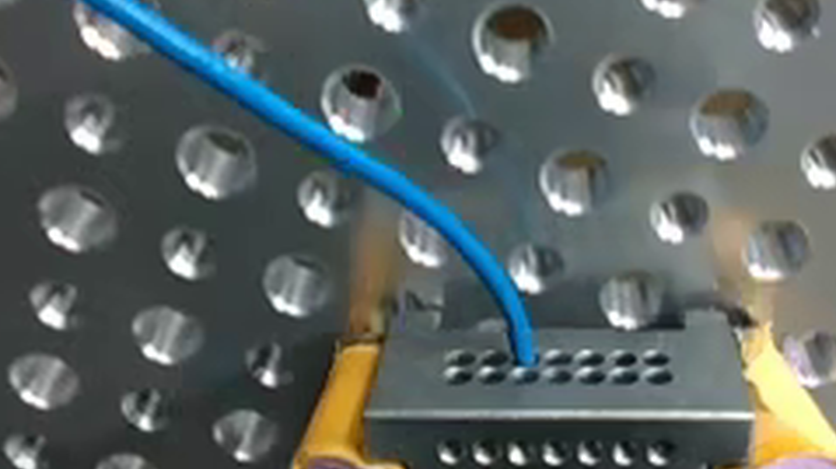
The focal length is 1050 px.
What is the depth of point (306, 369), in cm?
14.8
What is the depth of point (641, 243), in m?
0.138
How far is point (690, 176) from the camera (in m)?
0.133
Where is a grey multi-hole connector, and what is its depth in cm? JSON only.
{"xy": [627, 407], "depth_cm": 11.2}
